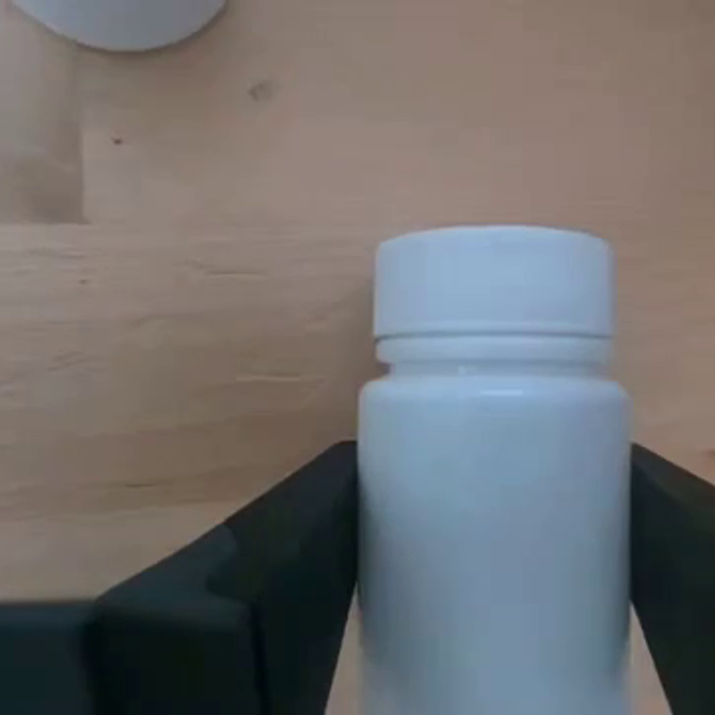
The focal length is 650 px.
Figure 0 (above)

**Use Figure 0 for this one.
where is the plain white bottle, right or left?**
right

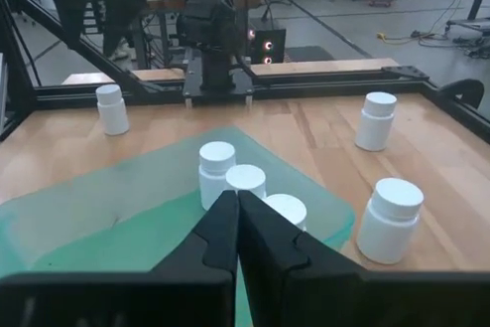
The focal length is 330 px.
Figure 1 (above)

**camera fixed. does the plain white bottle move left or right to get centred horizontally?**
left

